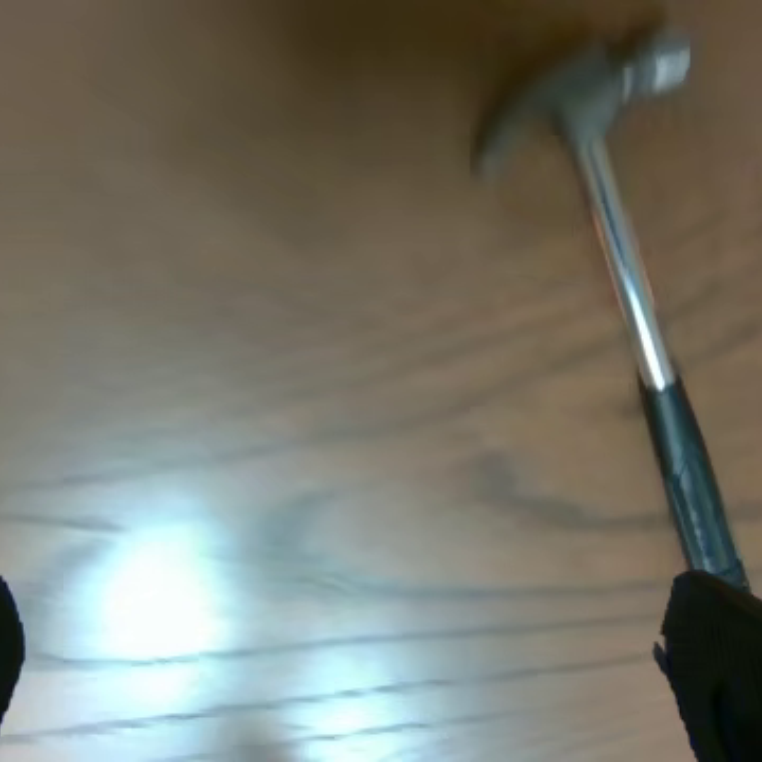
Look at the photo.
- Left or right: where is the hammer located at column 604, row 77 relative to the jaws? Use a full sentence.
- To center on the hammer located at column 604, row 77, the arm must translate right.
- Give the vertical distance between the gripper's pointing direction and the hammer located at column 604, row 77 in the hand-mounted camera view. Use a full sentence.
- Looking through the wrist camera, the vertical separation between the gripper's forward line and the hammer located at column 604, row 77 is 6.8 centimeters up.
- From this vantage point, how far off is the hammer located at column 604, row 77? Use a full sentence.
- Looking through the camera, the hammer located at column 604, row 77 is about 19.6 centimeters away.
